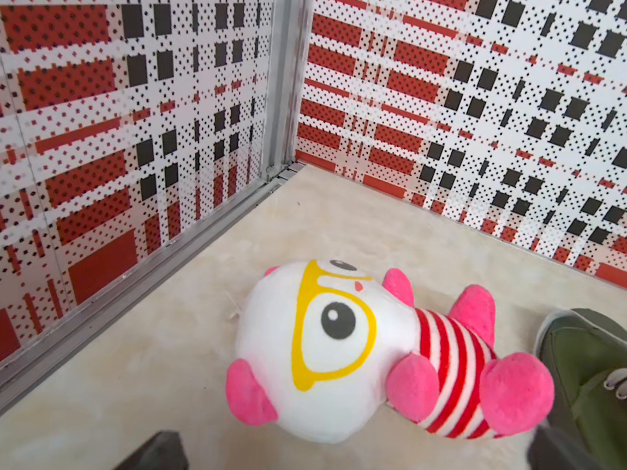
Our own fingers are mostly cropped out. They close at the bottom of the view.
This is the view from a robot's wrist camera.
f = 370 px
Input: How far is the fingertip position from the shoe at (624, 407) in cm? Roughly is fine. Leave out the unit.
Output: 26
